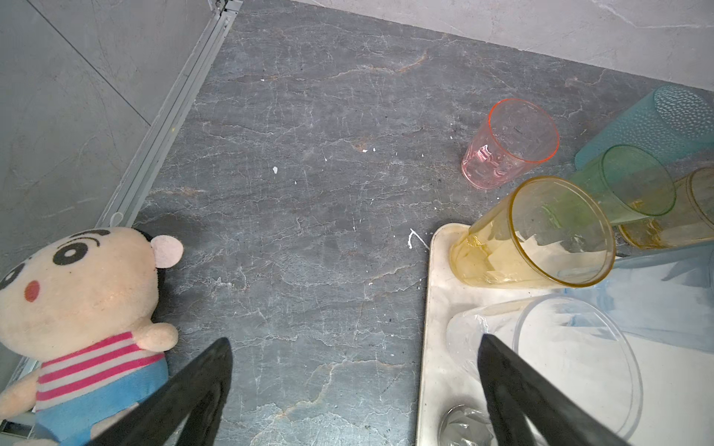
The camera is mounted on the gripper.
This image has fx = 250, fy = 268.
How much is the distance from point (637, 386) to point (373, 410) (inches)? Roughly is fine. 8 inches
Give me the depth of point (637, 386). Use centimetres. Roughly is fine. 16 centimetres
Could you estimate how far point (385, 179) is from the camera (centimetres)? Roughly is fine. 35 centimetres
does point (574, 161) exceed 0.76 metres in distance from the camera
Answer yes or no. No
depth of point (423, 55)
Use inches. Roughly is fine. 17 inches
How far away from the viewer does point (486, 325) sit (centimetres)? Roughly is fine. 21 centimetres
